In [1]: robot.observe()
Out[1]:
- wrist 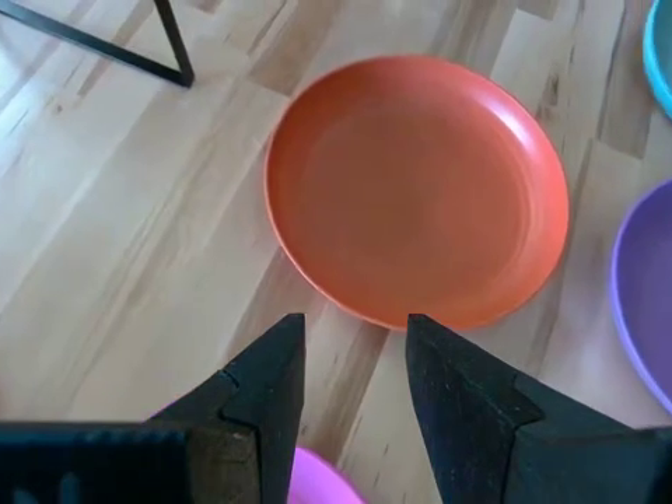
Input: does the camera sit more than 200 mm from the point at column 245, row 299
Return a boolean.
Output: True
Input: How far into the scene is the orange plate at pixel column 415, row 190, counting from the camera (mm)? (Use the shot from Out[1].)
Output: 320 mm.
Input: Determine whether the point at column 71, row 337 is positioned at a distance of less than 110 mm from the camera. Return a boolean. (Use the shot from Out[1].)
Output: False
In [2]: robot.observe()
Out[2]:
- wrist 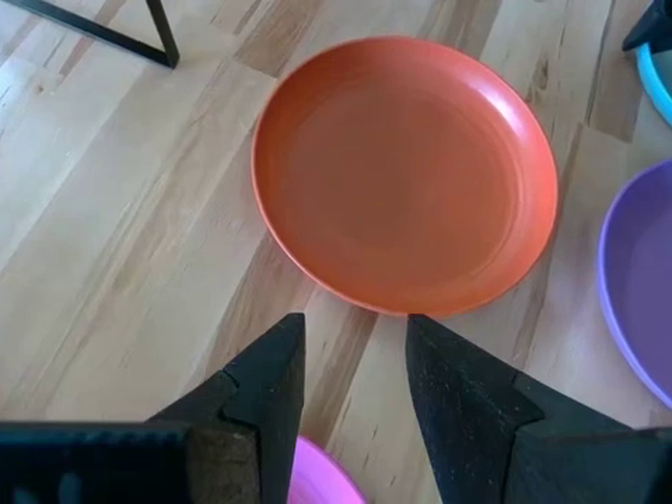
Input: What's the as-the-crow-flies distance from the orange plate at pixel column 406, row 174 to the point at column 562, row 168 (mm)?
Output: 122 mm.
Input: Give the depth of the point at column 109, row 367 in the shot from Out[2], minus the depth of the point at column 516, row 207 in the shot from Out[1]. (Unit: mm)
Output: -60 mm.
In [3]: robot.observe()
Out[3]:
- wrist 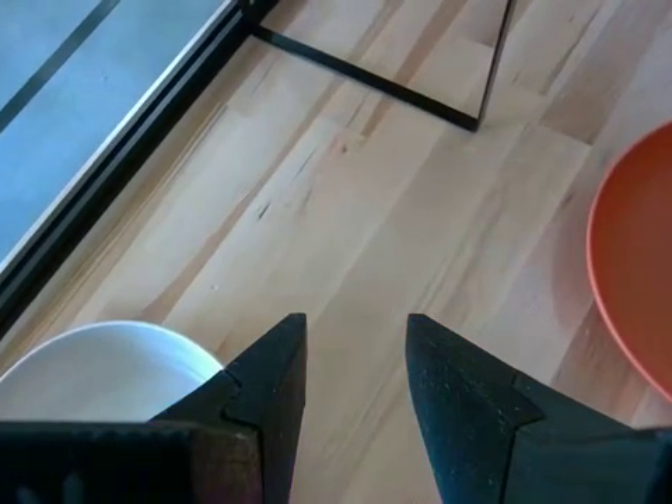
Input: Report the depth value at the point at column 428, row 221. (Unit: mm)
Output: 307 mm.
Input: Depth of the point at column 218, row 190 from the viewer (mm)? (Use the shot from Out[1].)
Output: 312 mm.
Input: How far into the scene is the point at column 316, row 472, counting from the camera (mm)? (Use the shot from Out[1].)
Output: 242 mm.
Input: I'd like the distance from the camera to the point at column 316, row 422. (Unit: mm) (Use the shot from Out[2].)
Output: 265 mm.
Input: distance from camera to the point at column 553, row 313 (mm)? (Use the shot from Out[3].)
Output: 277 mm.
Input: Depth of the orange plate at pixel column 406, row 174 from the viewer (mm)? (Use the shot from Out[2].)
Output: 317 mm.
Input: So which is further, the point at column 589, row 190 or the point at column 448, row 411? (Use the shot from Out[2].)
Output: The point at column 589, row 190.
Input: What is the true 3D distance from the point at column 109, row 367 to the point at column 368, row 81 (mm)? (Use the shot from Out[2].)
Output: 257 mm.
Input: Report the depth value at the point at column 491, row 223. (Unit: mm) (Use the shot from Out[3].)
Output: 301 mm.
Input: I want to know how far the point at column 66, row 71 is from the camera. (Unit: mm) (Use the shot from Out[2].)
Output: 317 mm.
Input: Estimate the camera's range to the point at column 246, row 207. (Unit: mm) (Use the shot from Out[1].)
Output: 310 mm.
